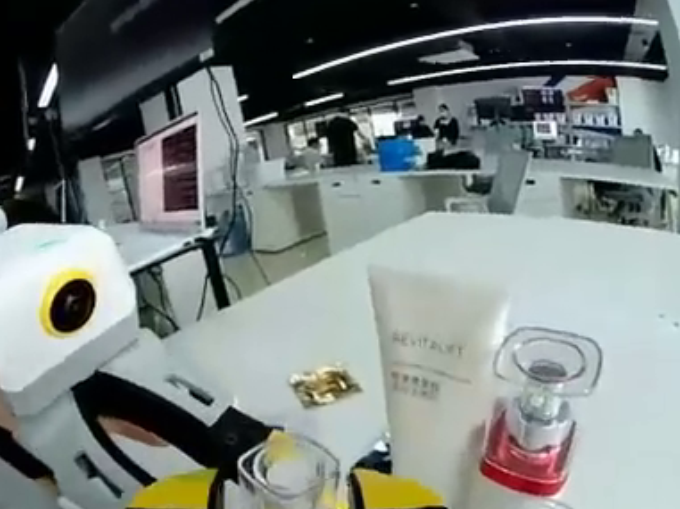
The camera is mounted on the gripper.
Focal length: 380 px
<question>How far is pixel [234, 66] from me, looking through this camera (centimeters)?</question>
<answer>466.1 cm, roughly.</answer>
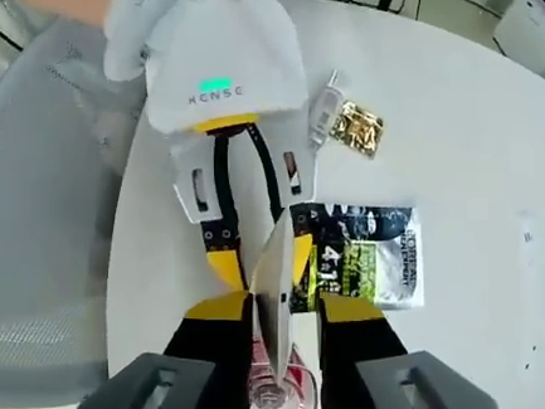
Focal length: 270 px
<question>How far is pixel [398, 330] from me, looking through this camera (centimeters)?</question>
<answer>24.8 cm, roughly.</answer>
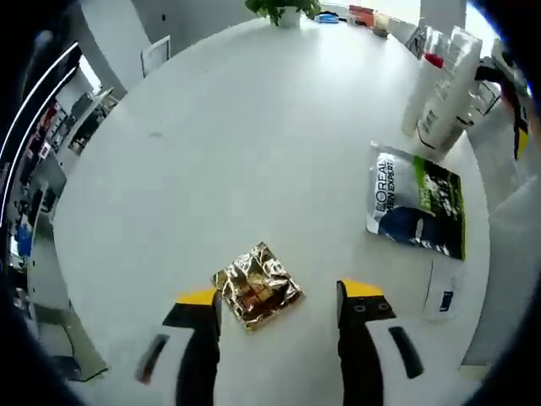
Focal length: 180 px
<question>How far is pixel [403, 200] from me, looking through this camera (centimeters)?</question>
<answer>15.0 cm, roughly.</answer>
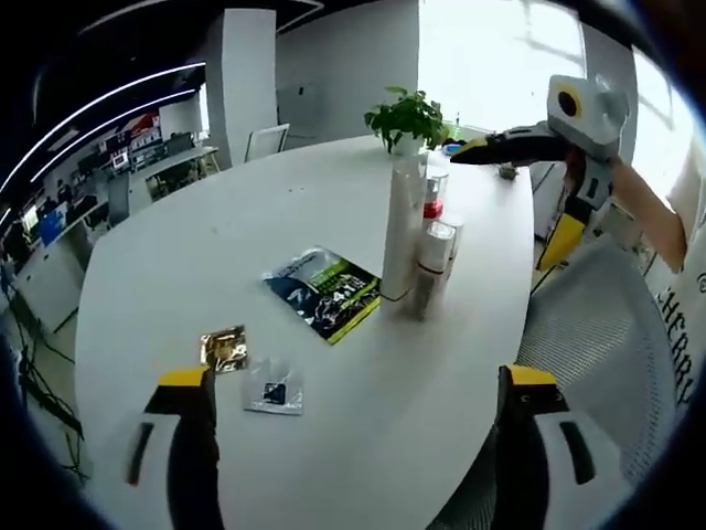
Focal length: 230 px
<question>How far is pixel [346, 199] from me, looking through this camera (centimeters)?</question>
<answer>56.0 cm, roughly.</answer>
